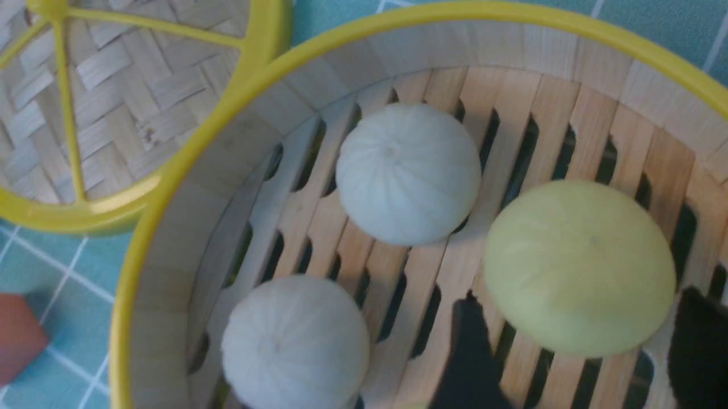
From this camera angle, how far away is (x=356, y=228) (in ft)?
0.69

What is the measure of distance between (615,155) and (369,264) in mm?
99

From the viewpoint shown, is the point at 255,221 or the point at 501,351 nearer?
the point at 501,351

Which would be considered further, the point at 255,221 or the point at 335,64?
the point at 255,221

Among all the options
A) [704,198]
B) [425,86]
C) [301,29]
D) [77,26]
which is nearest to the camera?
[704,198]

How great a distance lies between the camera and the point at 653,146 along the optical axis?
7.06 inches

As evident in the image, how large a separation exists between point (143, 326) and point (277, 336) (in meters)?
0.06

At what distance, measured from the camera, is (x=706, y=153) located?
16.9 cm

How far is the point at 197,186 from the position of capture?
7.71 inches

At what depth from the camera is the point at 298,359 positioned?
161 mm

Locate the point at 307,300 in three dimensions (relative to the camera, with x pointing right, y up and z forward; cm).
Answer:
(-2.2, -2.8, 16.9)

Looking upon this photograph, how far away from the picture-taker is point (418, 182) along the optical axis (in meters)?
0.16

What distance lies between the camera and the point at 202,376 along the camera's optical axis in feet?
0.67

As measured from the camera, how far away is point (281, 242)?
0.22m

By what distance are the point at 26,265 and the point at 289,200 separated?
0.18m

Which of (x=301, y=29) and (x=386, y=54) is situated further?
(x=301, y=29)

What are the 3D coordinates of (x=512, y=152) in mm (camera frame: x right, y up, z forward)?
(53, 24, 198)

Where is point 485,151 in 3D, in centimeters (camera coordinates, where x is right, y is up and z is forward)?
(4.3, 2.4, 20.0)

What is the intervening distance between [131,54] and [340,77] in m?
0.13

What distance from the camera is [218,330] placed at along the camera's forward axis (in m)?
0.21

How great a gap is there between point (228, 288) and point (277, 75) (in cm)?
8.8

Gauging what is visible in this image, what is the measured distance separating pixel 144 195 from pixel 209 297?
72 millimetres

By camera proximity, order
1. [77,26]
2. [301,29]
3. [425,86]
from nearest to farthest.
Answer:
[425,86] → [301,29] → [77,26]
